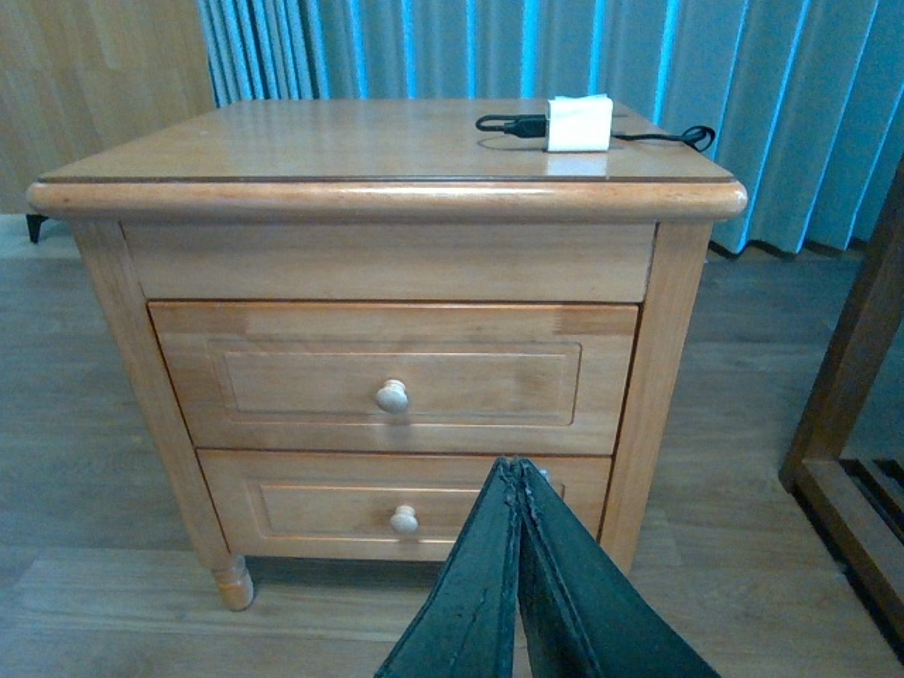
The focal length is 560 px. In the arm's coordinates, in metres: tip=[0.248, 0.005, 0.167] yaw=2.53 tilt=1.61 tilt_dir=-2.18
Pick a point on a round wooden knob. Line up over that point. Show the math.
Round wooden knob: pixel (393, 397)
Going straight down, the gripper lands: below the image
Error right in the image ≈ -0.061 m
Error up in the image ≈ 0.289 m
Image right, in the arm's axes = (cos(yaw), sin(yaw)) = (cos(2.53), sin(2.53)) = (-0.819, 0.574)
Image up, in the arm's axes = (-sin(yaw), cos(yaw)) = (-0.574, -0.819)
Move = error right × image right + error up × image up = -0.061 × (-0.819, 0.574) + 0.289 × (-0.574, -0.819) = (-0.116, -0.272) m
New position = tip + move = (0.248, 0.005) + (-0.116, -0.272) = (0.132, -0.267) m
Length of the move = √((-0.116)² + (-0.272)²) = 0.296 m
Lined up already (within 0.02 m)? 0.296 ≥ 0.02, so no
